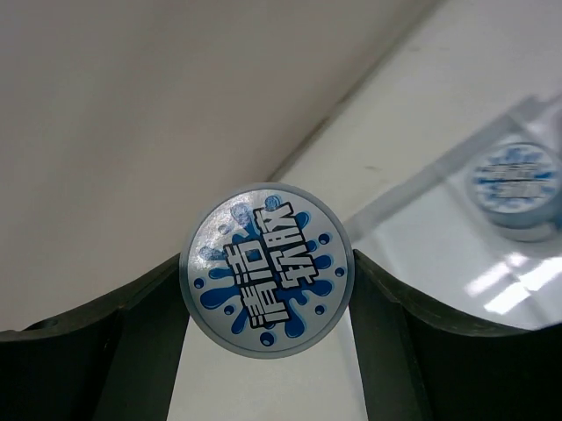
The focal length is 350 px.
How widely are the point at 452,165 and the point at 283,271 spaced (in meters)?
0.300

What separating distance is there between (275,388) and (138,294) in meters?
0.404

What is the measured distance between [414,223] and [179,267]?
1.033 ft

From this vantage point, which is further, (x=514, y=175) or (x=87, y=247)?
(x=87, y=247)

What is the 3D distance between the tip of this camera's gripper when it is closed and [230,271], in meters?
0.030

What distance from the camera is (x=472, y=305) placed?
315 millimetres

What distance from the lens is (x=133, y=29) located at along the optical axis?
0.391 m

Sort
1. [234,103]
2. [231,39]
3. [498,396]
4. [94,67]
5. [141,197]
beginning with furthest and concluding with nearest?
1. [141,197]
2. [234,103]
3. [231,39]
4. [94,67]
5. [498,396]

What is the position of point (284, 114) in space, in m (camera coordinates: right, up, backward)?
(0.002, 0.151, -0.532)

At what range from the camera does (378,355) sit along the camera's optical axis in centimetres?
9.8

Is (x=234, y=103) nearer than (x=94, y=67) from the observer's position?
No

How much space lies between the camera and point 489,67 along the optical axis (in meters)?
0.381

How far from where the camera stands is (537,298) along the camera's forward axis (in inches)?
11.16

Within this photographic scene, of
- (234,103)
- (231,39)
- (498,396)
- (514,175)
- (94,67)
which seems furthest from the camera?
(234,103)

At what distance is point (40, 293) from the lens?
23.81 inches

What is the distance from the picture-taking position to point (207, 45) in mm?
430

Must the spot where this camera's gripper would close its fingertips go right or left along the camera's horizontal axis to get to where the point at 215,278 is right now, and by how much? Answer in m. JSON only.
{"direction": "left", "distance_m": 0.018}

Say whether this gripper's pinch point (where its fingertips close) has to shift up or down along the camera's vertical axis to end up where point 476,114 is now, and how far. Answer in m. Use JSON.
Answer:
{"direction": "up", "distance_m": 0.127}

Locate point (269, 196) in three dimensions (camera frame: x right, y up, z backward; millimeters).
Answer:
(-5, 6, -124)

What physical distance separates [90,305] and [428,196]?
0.360 meters

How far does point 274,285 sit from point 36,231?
54.0cm

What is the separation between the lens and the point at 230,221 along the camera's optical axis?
0.406ft

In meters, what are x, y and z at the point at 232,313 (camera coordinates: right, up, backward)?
(-0.018, -0.035, -0.121)

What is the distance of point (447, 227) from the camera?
35.4 centimetres

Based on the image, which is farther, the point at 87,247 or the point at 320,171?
the point at 87,247

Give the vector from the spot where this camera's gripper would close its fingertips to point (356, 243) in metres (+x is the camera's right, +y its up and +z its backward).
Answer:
(0.095, -0.018, -0.274)

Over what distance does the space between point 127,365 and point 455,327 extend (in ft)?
0.241
